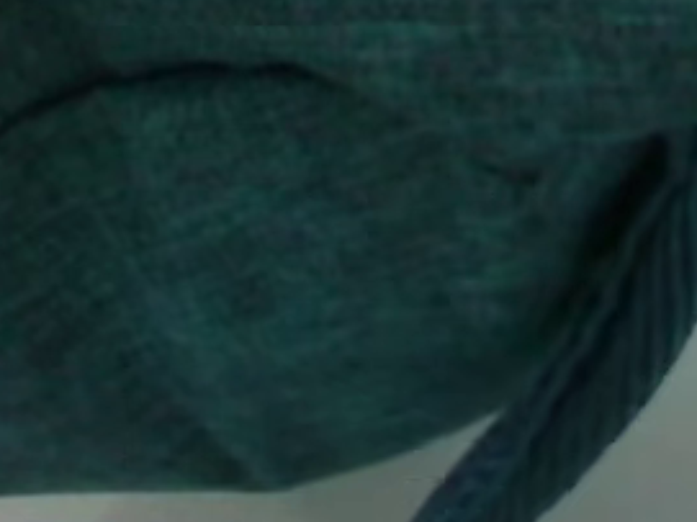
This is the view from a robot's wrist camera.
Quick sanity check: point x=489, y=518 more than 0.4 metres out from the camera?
No.
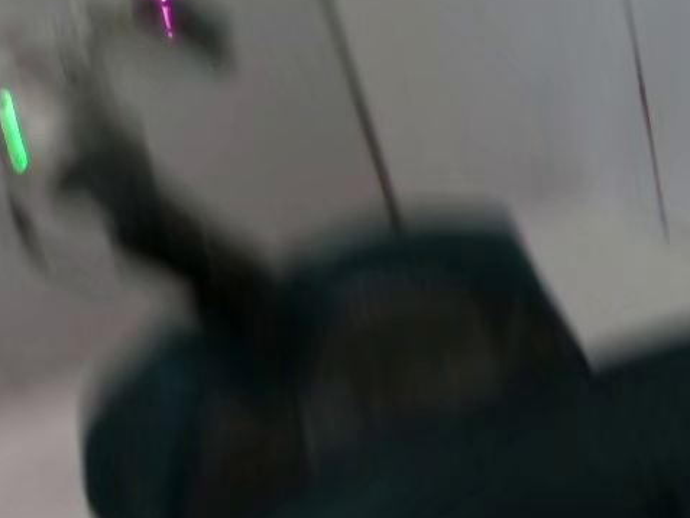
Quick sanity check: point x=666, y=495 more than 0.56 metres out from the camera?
No.
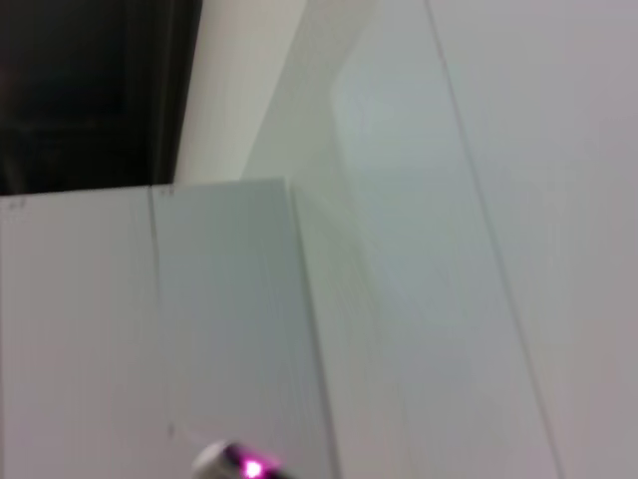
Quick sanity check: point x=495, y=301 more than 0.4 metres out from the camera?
Yes.
